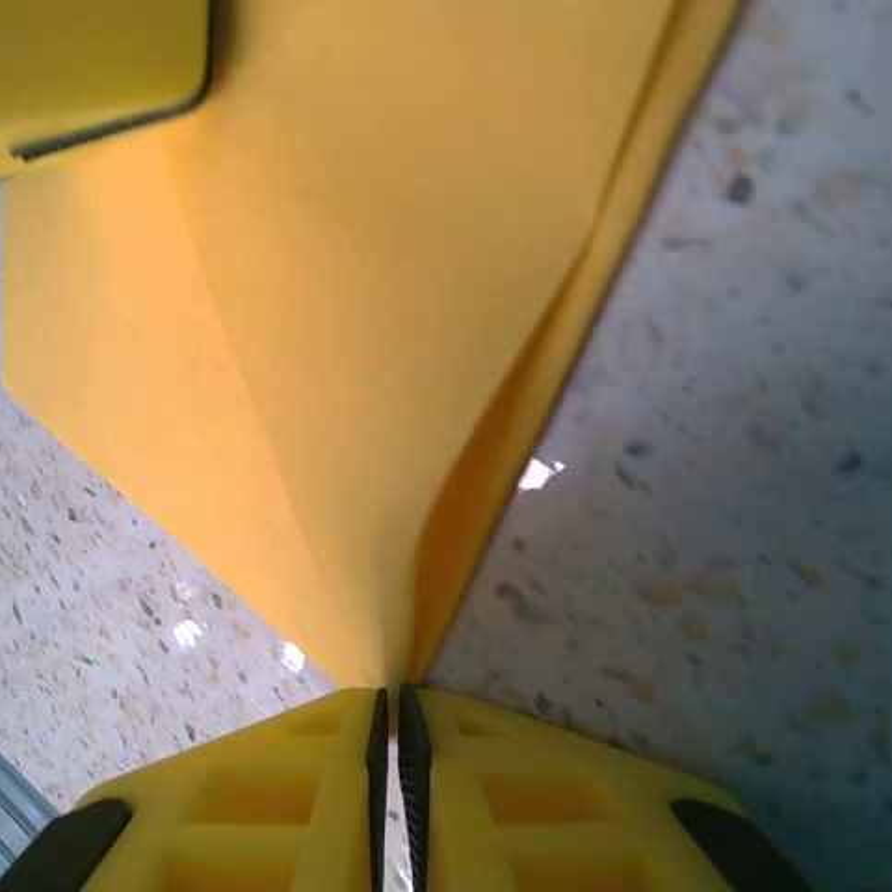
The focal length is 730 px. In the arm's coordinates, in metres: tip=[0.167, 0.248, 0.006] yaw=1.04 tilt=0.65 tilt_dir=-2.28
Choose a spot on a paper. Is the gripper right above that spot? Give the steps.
Paper: pixel (385, 279)
Going straight down, the gripper lands at: (402, 719)
Error right in the picture ≈ -0.002 m
Error up in the picture ≈ 0.056 m
Picture right, in the arm's axes = (cos(yaw), sin(yaw)) = (cos(1.04), sin(1.04)) = (0.506, 0.862)
Picture up, in the arm's axes = (-sin(yaw), cos(yaw)) = (-0.862, 0.506)
Move = error right × picture right + error up × picture up = -0.002 × (0.506, 0.862) + 0.056 × (-0.862, 0.506) = (-0.049, 0.027) m
New position = tip + move = (0.167, 0.248) + (-0.049, 0.027) = (0.118, 0.275) m
Length of the move = √((-0.049)² + 0.027²) = 0.056 m
Lined up (within 0.02 m)? 0.056 ≥ 0.02, so no
